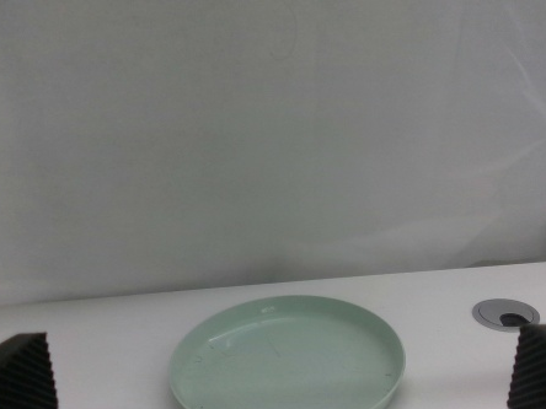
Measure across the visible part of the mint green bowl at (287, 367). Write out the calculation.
Real size ~ 18.3 cm
Edges: (170, 369), (403, 369)
Size in pixels = 403 - 170 = 233 px
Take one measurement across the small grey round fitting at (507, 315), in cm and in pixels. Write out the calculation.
Real size ~ 5.6 cm
Edges: (474, 315), (539, 315)
Size in pixels = 539 - 474 = 65 px
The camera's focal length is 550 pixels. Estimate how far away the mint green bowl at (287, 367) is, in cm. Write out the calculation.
Distance = focal length * real size / size in pixels = 550 * 18.3 / 233 = 43.2 cm
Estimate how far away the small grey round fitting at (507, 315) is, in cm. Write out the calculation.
Distance = focal length * real size / size in pixels = 550 * 5.6 / 65 = 47.4 cm
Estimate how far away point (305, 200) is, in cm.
60.0
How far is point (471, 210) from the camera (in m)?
0.628
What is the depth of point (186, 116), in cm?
55.7
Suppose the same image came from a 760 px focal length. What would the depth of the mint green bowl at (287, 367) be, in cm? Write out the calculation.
Distance = focal length * real size / size in pixels = 760 * 18.3 / 233 = 59.7 cm
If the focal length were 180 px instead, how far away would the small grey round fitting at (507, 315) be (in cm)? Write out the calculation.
Distance = focal length * real size / size in pixels = 180 * 5.6 / 65 = 15.5 cm
